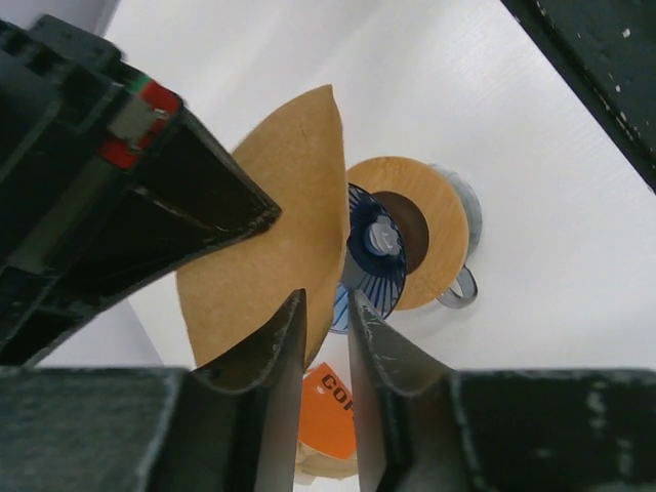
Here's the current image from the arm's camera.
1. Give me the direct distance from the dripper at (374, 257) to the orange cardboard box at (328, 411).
~223mm
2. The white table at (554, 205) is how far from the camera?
339mm.
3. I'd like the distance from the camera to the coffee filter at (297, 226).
Somewhere near 165mm.
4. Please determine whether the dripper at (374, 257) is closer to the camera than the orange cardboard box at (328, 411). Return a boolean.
true
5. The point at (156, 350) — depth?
The point at (156, 350) sits about 696mm away.
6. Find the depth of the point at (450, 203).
It's about 281mm away.
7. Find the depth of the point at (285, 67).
I'd say 446mm.
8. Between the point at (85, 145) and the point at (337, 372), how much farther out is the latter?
It's 418mm farther away.
